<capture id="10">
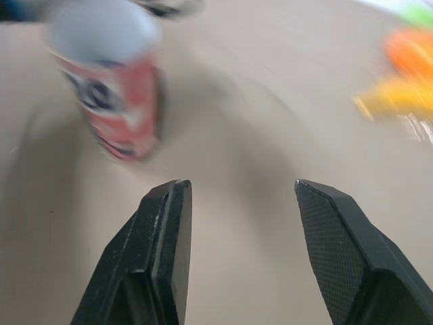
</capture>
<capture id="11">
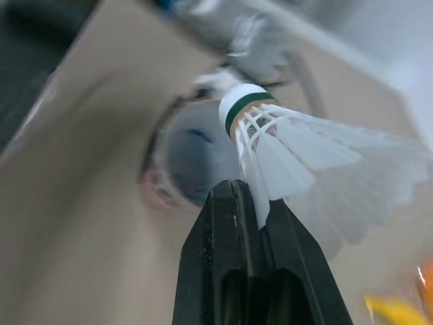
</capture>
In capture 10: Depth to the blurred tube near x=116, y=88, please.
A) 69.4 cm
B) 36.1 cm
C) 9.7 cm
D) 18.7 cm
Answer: D
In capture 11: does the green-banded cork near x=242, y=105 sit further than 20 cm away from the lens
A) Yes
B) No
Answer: B
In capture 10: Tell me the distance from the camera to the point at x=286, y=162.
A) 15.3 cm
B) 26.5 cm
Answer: B
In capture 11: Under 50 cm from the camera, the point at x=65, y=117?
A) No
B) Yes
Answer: B
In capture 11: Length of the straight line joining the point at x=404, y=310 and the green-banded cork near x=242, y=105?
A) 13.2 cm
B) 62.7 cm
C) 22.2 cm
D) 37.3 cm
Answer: D
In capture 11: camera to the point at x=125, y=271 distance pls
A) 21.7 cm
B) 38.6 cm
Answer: A
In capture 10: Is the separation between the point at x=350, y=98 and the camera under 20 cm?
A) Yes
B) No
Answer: B
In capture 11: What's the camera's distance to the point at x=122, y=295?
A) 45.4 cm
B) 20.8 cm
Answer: B
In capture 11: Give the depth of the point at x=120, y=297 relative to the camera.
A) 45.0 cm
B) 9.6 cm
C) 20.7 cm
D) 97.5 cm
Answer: C
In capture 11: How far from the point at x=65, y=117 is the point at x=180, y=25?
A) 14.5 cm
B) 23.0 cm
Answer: B
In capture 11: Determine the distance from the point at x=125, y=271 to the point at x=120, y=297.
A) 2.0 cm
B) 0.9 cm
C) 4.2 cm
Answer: A
